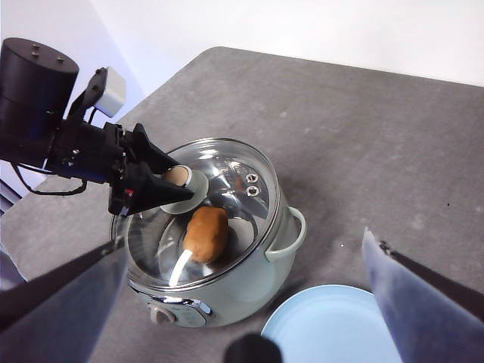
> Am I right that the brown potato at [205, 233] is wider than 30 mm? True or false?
true
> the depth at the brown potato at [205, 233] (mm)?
472
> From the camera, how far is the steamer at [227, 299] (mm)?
415
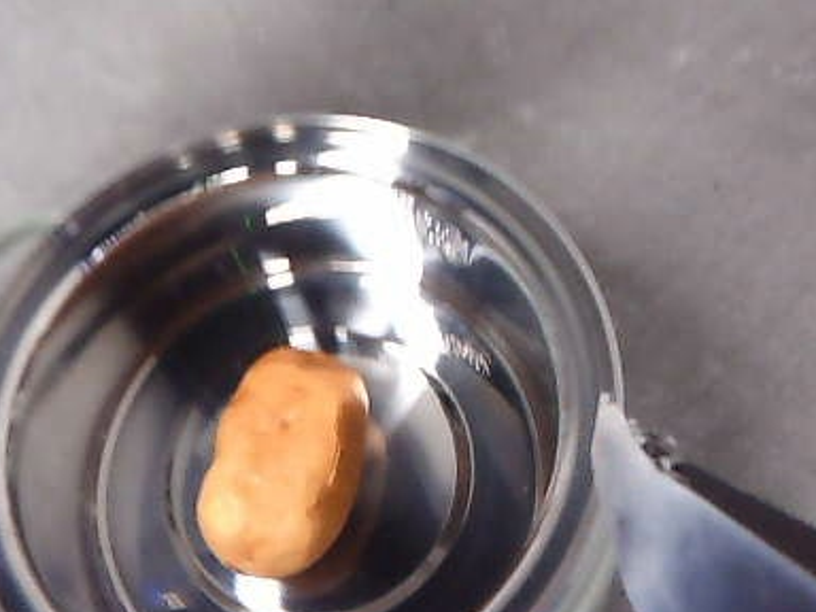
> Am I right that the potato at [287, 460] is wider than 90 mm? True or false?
false
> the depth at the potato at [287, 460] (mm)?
354
